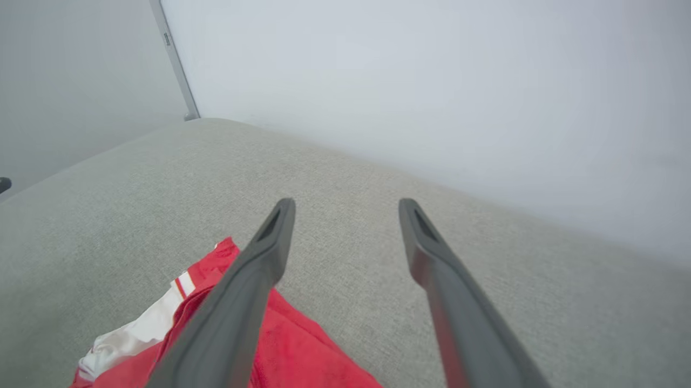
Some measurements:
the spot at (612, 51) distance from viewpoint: 32.7 centimetres
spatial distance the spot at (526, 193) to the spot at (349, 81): 41.7 centimetres
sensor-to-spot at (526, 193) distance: 48.0 centimetres
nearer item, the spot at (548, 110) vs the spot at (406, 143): the spot at (548, 110)
